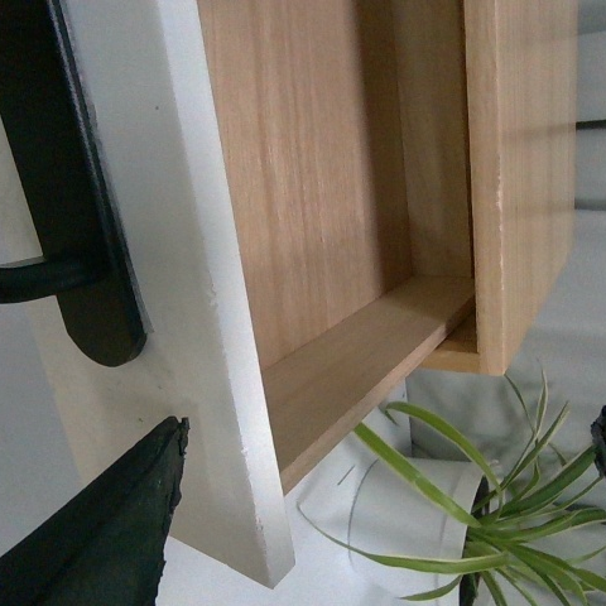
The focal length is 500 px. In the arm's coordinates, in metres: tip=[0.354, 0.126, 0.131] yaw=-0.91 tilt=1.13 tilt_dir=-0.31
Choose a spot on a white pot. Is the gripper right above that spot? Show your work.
White pot: at (395, 523)
Going straight down, the gripper lands at: (89, 384)
Offset right in the image ≈ 0.383 m
Offset up in the image ≈ -0.188 m
Image right, in the arm's axes = (cos(yaw), sin(yaw)) = (cos(-0.91), sin(-0.91)) = (0.614, -0.790)
Image up, in the arm's axes = (-sin(yaw), cos(yaw)) = (0.790, 0.614)
Move = offset right × image right + offset up × image up = 0.383 × (0.614, -0.790) + (-0.188) × (0.790, 0.614) = (0.087, -0.418) m
Target = tip + move = (0.354, 0.126) + (0.087, -0.418) = (0.441, -0.292) m
Distance to move = √(0.087² + (-0.418)²) = 0.427 m
Lined up (within 0.02 m)? 0.427 ≥ 0.02, so no
